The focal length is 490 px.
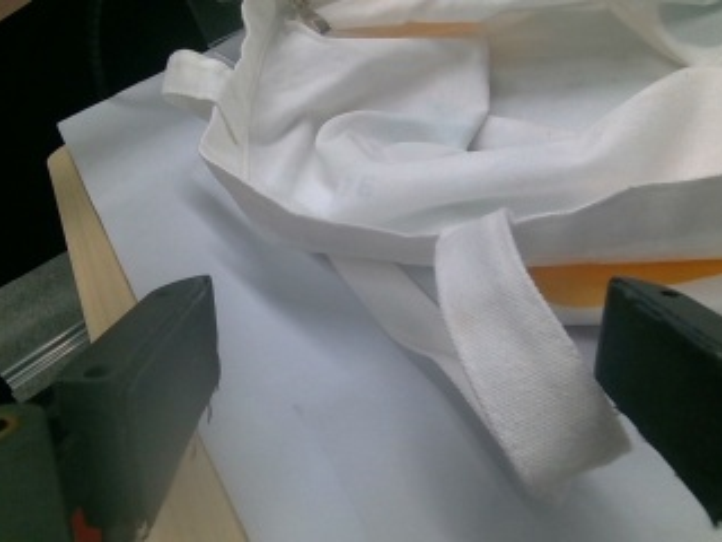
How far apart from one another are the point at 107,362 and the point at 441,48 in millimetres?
282

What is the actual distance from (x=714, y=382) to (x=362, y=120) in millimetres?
227

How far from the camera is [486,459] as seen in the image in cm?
15.9

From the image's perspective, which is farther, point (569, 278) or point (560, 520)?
point (569, 278)

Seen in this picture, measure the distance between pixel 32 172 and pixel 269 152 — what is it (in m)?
0.892

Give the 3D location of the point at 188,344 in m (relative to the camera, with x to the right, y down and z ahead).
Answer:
(-0.029, 0.012, 0.083)

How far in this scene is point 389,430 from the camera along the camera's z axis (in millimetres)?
175

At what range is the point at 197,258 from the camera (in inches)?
10.95

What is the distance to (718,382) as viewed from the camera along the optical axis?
7.1cm

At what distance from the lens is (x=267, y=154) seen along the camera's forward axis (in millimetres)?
271

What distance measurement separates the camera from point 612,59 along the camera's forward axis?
289 millimetres

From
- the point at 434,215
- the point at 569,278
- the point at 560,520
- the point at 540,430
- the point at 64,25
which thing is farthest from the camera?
the point at 64,25

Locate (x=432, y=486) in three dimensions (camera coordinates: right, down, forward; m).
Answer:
(0.023, 0.069, 0.158)

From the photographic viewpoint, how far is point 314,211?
0.252 metres

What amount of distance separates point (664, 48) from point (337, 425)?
0.868 ft

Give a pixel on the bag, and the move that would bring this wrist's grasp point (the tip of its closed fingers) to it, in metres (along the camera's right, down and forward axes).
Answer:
[587, 222], offset (0.065, -0.022, 0.046)

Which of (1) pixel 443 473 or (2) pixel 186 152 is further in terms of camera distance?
(2) pixel 186 152

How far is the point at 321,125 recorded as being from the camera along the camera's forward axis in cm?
28.5
